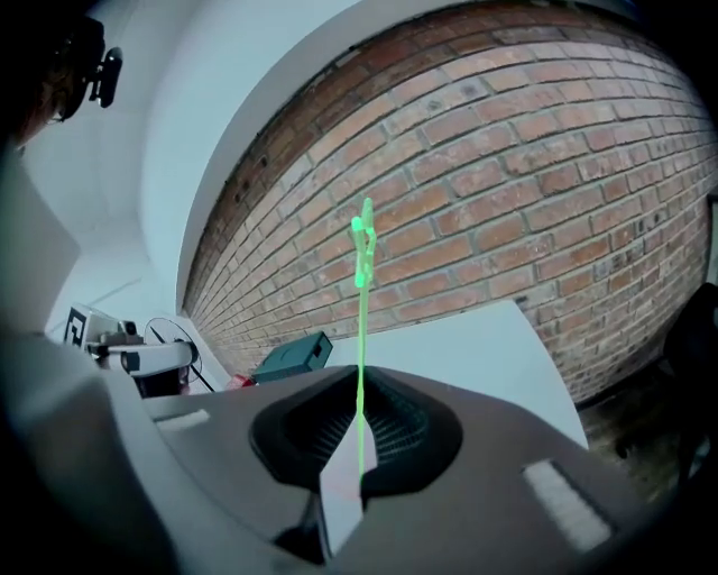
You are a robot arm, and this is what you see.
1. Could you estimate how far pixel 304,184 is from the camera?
40.0cm.
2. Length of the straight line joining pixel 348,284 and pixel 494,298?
37.5cm.
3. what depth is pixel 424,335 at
39.5cm.
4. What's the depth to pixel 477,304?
36.0cm.
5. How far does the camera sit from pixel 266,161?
40.7cm.
